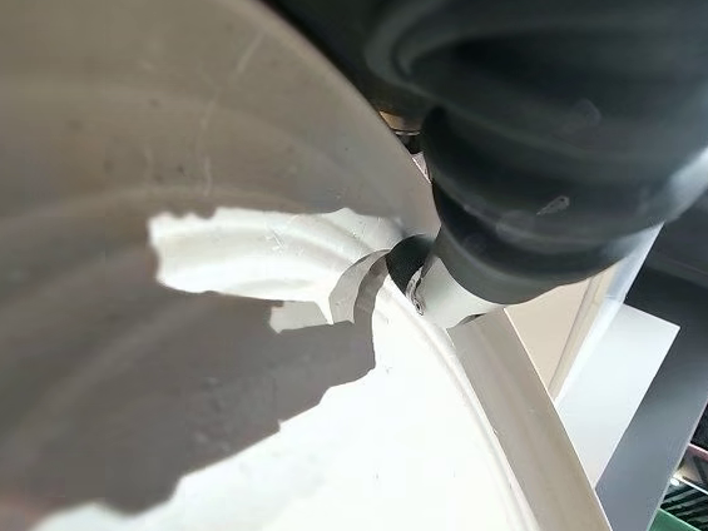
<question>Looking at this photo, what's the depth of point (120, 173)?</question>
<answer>7.1cm.</answer>
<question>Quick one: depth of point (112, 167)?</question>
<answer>7.0cm.</answer>
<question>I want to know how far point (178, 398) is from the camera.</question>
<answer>6.8cm.</answer>
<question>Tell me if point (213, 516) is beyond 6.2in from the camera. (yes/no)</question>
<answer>No.</answer>
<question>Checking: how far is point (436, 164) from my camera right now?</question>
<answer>5.6cm.</answer>
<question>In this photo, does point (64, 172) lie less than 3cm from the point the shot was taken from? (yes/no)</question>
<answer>No.</answer>
